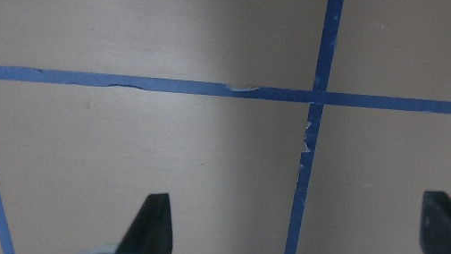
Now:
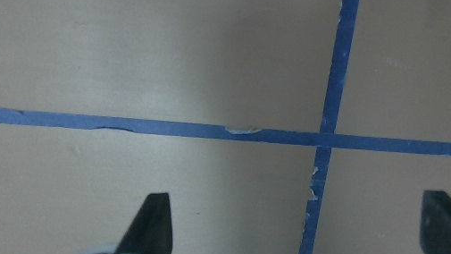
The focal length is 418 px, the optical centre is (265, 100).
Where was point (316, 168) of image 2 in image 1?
[309, 123]
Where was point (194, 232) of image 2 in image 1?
[198, 182]
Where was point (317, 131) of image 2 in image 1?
[310, 89]
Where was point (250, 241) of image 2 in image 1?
[249, 190]
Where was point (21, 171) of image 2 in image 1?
[41, 125]
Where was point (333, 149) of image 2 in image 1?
[325, 106]
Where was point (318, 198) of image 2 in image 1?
[311, 150]
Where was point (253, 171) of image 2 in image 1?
[252, 125]
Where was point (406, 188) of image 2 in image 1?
[391, 142]
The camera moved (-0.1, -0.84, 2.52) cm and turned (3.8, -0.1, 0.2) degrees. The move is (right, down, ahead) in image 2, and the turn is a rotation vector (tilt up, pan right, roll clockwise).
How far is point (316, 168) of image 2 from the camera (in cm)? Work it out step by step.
Same point in image 1: (309, 123)
Lens distortion: small
Without the rotation = (309, 123) rotated by (-3.8, 0.1, -0.2) degrees = (310, 151)
Disparity in y = 151 - 168 = -17 px
Pixels from centre = 151 - 100 = 51 px
Depth = (focal length * move down - pixels from centre * move ahead) / disparity = (418 * (-0.84) - 51 * 2.52) / (-17) = (-351.12 - 128.52) / (-17) = -479.64 / (-17) = 28.2 cm
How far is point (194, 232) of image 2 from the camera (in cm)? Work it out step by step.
Same point in image 1: (198, 182)
Lens distortion: small
Without the rotation = (198, 182) rotated by (-3.8, 0.1, -0.2) degrees = (198, 211)
Disparity in y = 211 - 232 = -21 px
Pixels from centre = 211 - 100 = 111 px
Depth = (focal length * move down - pixels from centre * move ahead) / disparity = (418 * (-0.84) - 111 * 2.52) / (-21) = (-351.12 - 279.72) / (-21) = -630.84 / (-21) = 30.0 cm
